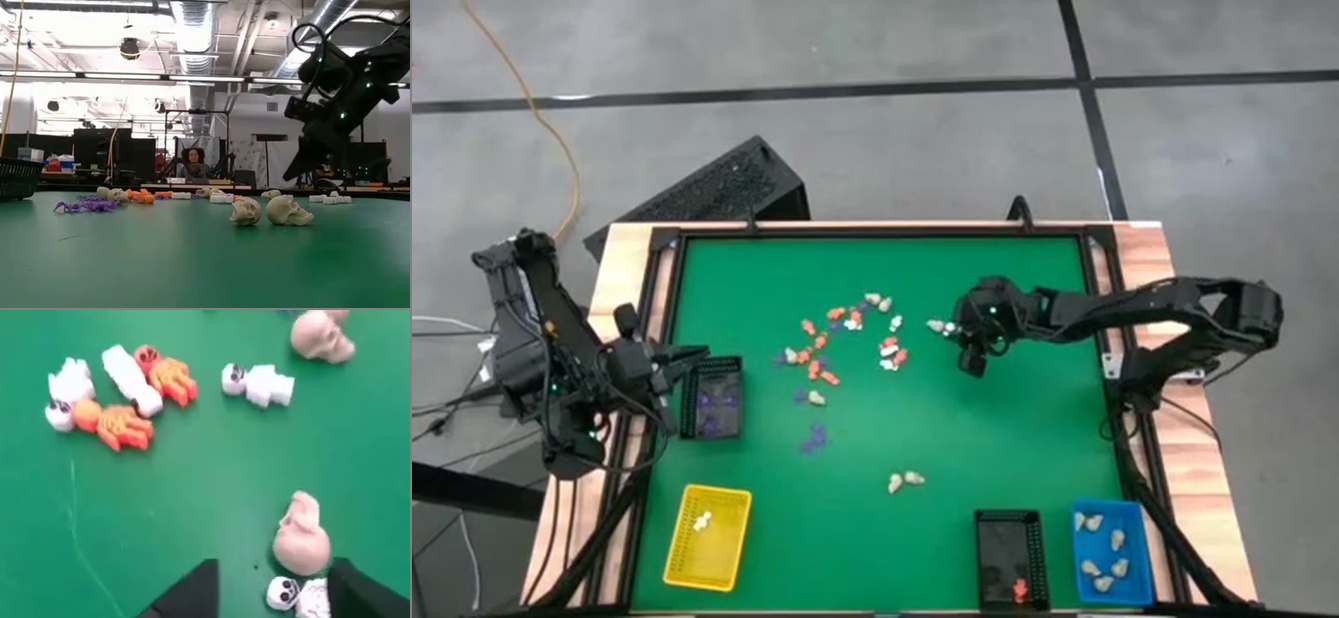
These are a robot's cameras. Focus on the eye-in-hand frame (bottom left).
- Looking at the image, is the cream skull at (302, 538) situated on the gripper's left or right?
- Right
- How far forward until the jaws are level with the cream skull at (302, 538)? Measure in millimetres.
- 26 mm
